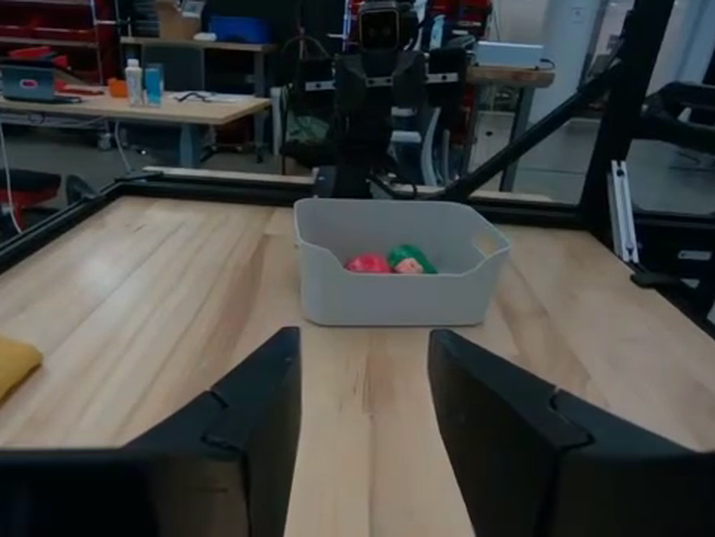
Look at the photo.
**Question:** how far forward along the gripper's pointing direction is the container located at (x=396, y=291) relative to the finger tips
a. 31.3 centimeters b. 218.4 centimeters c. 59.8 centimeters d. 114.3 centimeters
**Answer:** a

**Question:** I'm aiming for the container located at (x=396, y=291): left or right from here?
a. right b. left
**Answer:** a

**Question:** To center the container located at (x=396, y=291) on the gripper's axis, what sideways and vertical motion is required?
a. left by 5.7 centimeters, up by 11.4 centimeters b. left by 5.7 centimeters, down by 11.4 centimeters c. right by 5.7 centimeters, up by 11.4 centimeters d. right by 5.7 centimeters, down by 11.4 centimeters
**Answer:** d

